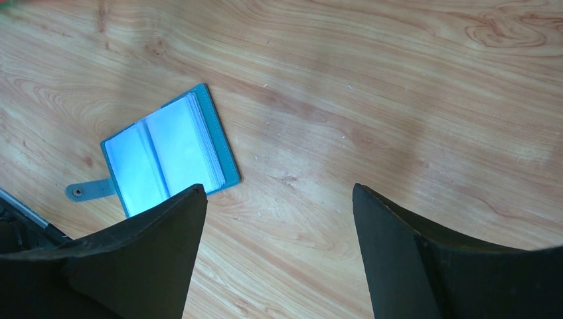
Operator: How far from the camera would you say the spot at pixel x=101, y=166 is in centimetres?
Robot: 34.4
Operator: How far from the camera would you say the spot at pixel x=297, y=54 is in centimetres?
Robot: 24.3
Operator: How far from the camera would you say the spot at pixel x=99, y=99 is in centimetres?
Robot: 33.6
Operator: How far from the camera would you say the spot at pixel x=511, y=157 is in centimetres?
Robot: 19.5
